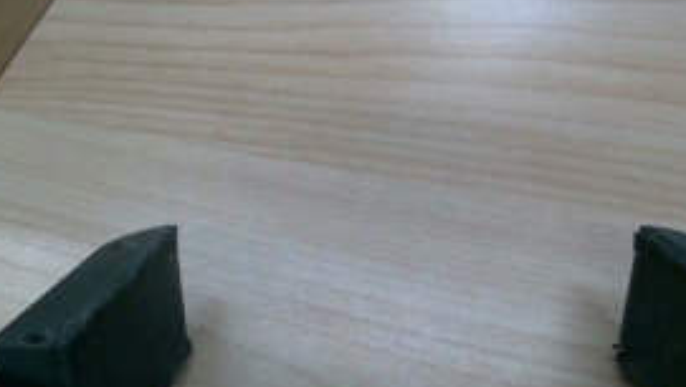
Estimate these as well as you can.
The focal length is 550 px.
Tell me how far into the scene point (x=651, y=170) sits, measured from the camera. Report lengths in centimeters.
11.7 cm

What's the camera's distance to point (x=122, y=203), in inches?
4.6 in

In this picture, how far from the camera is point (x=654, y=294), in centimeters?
7.8 cm

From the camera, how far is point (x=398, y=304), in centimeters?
10.4 cm

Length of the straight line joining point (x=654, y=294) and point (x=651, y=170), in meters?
0.049 m

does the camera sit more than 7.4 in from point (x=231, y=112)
No

